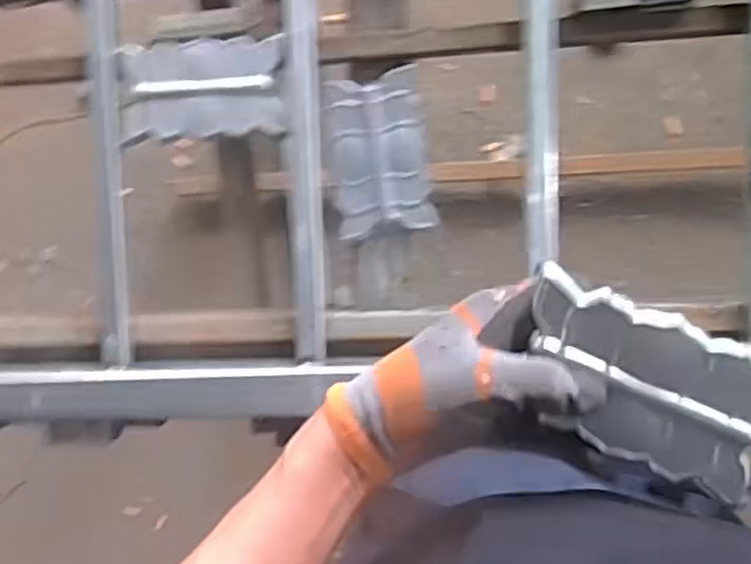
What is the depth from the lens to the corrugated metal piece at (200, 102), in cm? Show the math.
Edges: (121, 94), (281, 87)
Actual size across the line of sight ≈ 13.0 cm
Size in pixels = √((281 - 121)² + (94 - 87)²) = 160 px
Focal length ≈ 790 px
Distance = focal length · actual size / size in pixels = 790 · 13.0 / 160 = 64.2 cm
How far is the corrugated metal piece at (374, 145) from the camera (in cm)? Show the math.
Edges: (349, 80), (376, 238)
Actual size across the line of sight ≈ 13.1 cm
Size in pixels = √((376 - 349)² + (238 - 80)²) = 160 px
Distance = focal length · actual size / size in pixels = 790 · 13.1 / 160 = 64.7 cm
